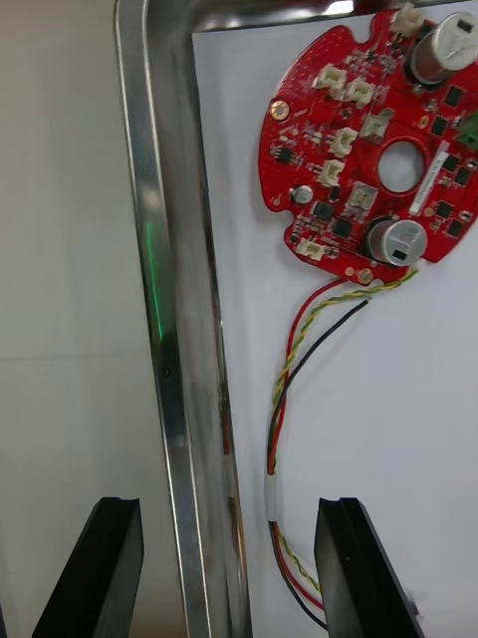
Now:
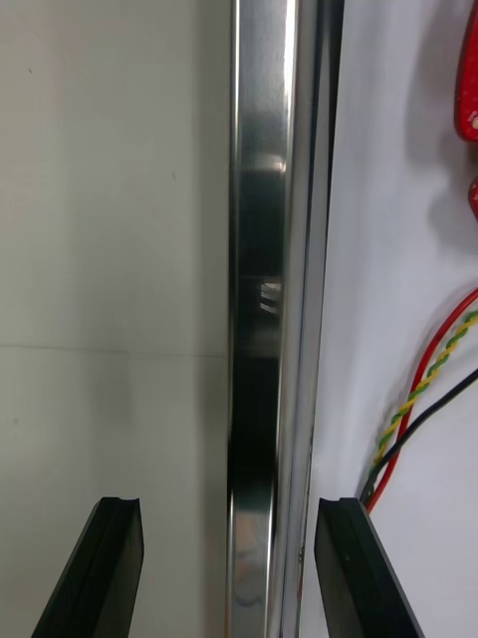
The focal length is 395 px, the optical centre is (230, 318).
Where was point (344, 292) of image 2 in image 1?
[231, 302]
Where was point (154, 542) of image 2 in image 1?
[136, 489]
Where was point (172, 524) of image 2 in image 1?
[147, 473]
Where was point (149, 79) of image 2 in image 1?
[107, 192]
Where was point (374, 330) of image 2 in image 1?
[255, 324]
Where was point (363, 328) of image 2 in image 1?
[248, 323]
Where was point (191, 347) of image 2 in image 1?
[146, 345]
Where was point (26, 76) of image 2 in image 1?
[40, 197]
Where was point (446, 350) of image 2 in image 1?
[301, 333]
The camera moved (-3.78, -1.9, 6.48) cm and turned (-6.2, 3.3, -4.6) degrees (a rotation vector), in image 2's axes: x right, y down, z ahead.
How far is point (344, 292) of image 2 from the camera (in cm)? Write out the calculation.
In image 1: (231, 302)
Lens distortion: small
With the camera's turn undone = (231, 302) rotated by (6.2, -3.3, 4.6) degrees = (211, 258)
Shift in x = 211 − 344 = -133 px
Pixels from centre = 211 − 230 = -19 px
Depth = (focal length × move right − pixels from centre × move ahead) ÷ shift = (395 × (-3.78) − (-19) × 6.48) ÷ (-133) = (-1493.1 − (-123.12)) ÷ (-133) = -1369.98 ÷ (-133) = 10.3 cm
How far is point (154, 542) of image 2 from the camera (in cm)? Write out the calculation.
In image 1: (136, 489)
Lens distortion: small
With the camera's turn undone = (136, 489) rotated by (6.2, -3.3, 4.6) degrees = (104, 434)
Shift in y = 434 − 542 = -108 px
Pixels from centre = 434 − 318 = 116 px
Depth = (focal length × move down − pixels from centre × move ahead) ÷ shift = (395 × (-1.9) − 116 × 6.48) ÷ (-108) = (-750.5 − 751.68) ÷ (-108) = -1502.18 ÷ (-108) = 13.9 cm
